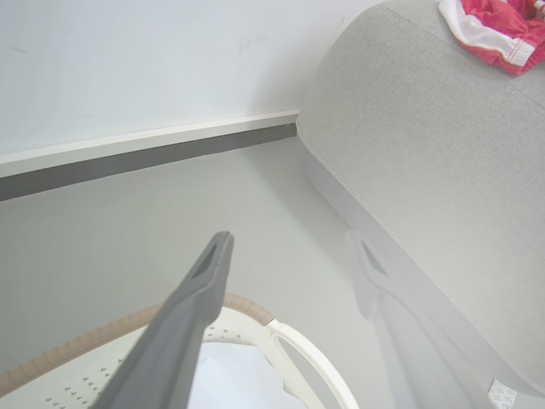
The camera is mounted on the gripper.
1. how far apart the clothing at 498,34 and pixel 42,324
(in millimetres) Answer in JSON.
{"answer_mm": 565}
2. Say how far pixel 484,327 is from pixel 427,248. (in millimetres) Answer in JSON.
{"answer_mm": 117}
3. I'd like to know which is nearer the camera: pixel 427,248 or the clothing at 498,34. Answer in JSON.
{"answer": "clothing at 498,34"}
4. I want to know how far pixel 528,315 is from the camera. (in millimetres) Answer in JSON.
{"answer_mm": 278}
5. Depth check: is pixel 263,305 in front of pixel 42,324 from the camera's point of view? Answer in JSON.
{"answer": false}
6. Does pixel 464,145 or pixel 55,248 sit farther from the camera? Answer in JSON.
{"answer": "pixel 55,248"}
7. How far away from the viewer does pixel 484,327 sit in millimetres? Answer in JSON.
{"answer_mm": 321}
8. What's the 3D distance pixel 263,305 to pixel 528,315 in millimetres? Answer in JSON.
{"answer_mm": 311}
